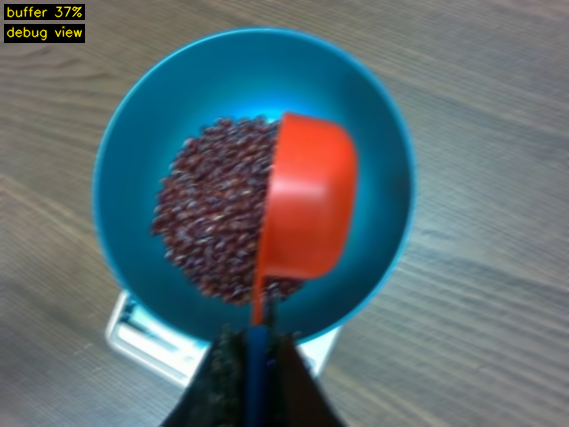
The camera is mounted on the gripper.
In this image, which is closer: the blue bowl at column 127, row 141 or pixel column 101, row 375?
The blue bowl at column 127, row 141
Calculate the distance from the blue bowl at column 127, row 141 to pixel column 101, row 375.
0.192 m
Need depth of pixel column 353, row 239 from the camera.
0.243 m
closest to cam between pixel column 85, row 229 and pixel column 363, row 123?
Pixel column 363, row 123
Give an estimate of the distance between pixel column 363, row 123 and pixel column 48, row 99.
0.276 m
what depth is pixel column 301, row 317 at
0.216 m
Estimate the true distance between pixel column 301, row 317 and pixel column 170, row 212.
0.106 m
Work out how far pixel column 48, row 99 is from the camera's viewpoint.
0.324 m
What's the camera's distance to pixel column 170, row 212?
0.245 m
